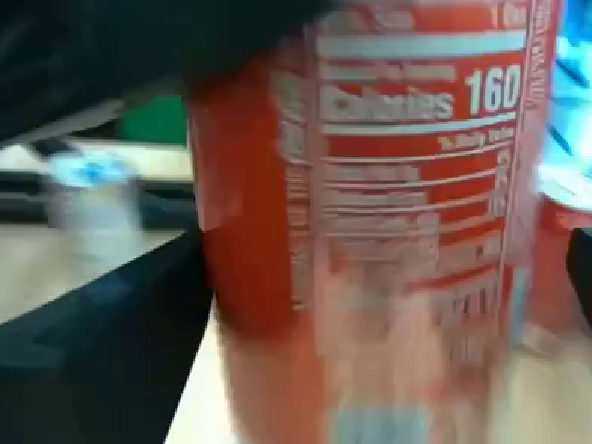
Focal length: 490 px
The Coca-Cola can at (579, 204) lies to the gripper's right.
Projected onto the approach axis, the distance from the fingertips to the Coca-Cola can at (579, 204) comes to 17.2 cm.
